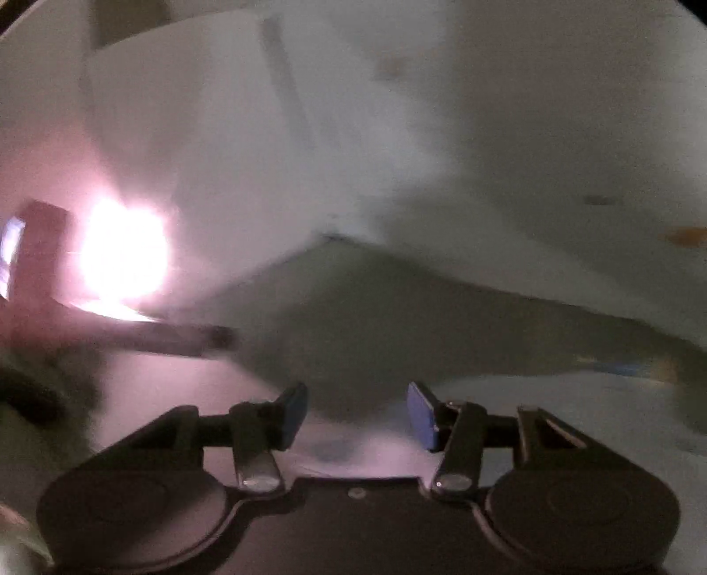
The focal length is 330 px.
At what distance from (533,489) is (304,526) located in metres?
0.042

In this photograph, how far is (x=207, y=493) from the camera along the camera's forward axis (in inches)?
1.92

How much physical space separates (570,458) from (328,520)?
5.4cm

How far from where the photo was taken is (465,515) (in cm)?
4.6

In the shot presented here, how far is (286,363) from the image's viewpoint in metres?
0.456

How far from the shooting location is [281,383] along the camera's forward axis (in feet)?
1.393

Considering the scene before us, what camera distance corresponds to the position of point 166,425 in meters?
0.075

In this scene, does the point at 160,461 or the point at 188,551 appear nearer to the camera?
the point at 188,551

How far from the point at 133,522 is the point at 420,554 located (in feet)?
0.155

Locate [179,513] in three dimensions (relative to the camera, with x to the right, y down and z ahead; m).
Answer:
(-0.031, 0.036, 0.042)

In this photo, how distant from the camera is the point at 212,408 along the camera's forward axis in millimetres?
384

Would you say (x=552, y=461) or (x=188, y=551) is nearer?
(x=188, y=551)

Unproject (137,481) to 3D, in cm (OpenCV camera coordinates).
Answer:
(-4.4, 3.5, 4.6)

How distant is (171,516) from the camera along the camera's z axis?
0.040m

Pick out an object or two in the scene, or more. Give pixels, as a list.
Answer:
- dark bar (155, 336)
- dark block (40, 248)
- strong glare (124, 248)

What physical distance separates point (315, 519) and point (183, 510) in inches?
0.92

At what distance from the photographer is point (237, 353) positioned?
1.590 feet
